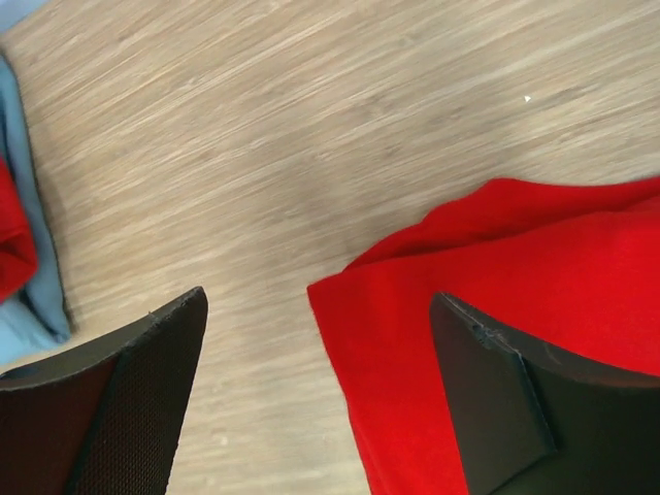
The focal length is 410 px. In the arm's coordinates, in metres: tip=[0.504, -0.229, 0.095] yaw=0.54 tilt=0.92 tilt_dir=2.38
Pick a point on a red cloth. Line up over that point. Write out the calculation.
Red cloth: pixel (558, 262)
Going straight down, the gripper lands at: (350, 289)
Gap right in the picture ~ 0.086 m
Gap up in the picture ~ 0.014 m
Picture right, in the arm's axes = (cos(yaw), sin(yaw)) = (cos(0.54), sin(0.54)) = (0.858, 0.514)
Picture up, in the arm's axes = (-sin(yaw), cos(yaw)) = (-0.514, 0.858)
Move = gap right * picture right + gap up * picture up = 0.086 * (0.858, 0.514) + 0.014 * (-0.514, 0.858) = (0.067, 0.056) m
Target = tip + move = (0.504, -0.229) + (0.067, 0.056) = (0.571, -0.173) m
Length of the move = sqrt(0.067**2 + 0.056**2) = 0.087 m
Lined up already (within 0.02 m)? 0.087 >= 0.02, so no
